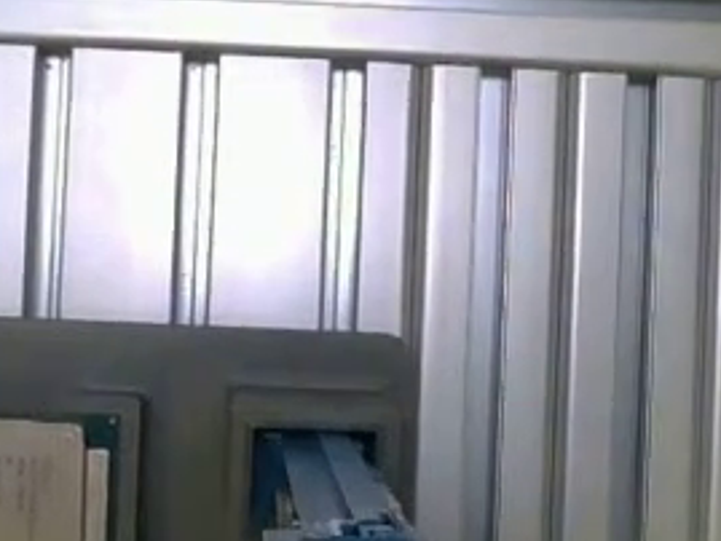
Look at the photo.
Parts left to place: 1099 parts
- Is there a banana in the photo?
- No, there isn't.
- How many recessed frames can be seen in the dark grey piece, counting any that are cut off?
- There are two recessed frames in view.
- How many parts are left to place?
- 1099 parts
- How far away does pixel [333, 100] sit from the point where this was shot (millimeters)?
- 283 mm
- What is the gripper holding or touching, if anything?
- No gripper can be clearly made out, so the photo doesn't show it holding or touching anything.
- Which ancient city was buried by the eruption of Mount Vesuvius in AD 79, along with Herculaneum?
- The city of Pompeii was buried by that eruption.
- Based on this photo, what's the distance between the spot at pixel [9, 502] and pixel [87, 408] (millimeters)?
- 29 mm
